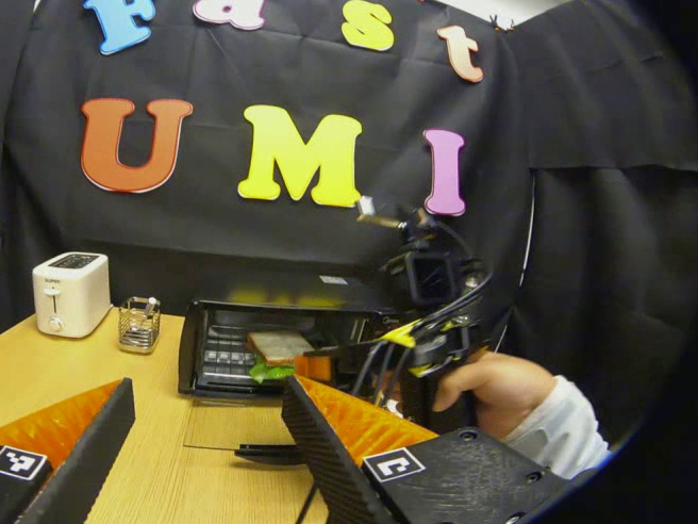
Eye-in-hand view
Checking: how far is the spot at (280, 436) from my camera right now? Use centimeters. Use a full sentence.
Looking through the camera, the spot at (280, 436) is about 40.9 cm away.

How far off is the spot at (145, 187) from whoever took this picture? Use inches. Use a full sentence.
The spot at (145, 187) has a depth from the camera of 27.3 in.

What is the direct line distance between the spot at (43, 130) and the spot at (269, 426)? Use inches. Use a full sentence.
The straight-line distance between the spot at (43, 130) and the spot at (269, 426) is 36.6 in.

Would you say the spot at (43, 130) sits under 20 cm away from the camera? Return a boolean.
False

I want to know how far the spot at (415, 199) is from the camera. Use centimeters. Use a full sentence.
The spot at (415, 199) sits 93.9 cm from the camera.

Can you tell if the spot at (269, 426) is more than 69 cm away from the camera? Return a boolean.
False

